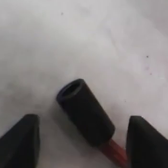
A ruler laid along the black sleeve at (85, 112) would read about four centimetres.
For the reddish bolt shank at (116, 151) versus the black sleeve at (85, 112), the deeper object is the reddish bolt shank.
